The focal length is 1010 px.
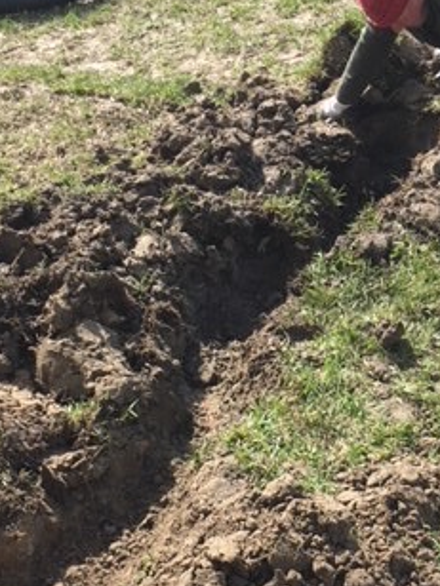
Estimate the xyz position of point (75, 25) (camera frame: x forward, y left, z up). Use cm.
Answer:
(804, 112, 208)

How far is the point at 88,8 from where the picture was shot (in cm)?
837

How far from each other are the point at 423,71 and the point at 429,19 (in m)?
0.41

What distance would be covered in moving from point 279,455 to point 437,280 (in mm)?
1323

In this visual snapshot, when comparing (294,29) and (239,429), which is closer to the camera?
(239,429)

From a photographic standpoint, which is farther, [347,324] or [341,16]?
[341,16]

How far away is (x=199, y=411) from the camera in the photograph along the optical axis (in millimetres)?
4085

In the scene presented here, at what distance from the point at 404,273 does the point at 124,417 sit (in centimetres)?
155

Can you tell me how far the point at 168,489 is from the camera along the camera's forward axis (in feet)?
12.2

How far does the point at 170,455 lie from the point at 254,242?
1.41 metres

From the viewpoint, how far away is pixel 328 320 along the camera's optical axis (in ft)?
14.5

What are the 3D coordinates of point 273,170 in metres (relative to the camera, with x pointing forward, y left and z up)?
(5.17, -0.27, 0.62)

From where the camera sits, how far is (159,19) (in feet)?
26.2

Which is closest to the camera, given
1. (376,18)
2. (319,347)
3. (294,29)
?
(319,347)

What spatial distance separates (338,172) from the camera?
537 centimetres

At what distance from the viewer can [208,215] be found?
482 centimetres

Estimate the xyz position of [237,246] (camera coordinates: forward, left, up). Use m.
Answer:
(4.84, -0.08, 0.22)

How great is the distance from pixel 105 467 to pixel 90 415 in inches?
8.1

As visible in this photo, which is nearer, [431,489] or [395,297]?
[431,489]

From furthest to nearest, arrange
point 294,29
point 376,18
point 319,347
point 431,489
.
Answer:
point 294,29, point 376,18, point 319,347, point 431,489

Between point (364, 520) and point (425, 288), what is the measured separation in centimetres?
149

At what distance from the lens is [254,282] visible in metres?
4.84

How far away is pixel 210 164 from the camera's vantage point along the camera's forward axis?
515 centimetres
